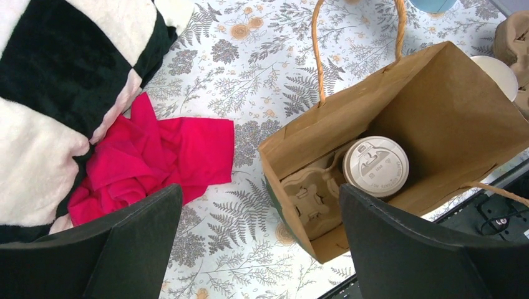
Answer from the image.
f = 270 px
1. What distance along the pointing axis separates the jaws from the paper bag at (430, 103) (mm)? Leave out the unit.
159
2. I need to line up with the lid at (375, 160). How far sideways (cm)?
right: 15.7
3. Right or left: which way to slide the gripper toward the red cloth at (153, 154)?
left
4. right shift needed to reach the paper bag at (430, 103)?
Yep
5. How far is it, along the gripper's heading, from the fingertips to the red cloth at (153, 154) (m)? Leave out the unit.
0.218
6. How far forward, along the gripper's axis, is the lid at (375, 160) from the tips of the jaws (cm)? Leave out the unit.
15.2
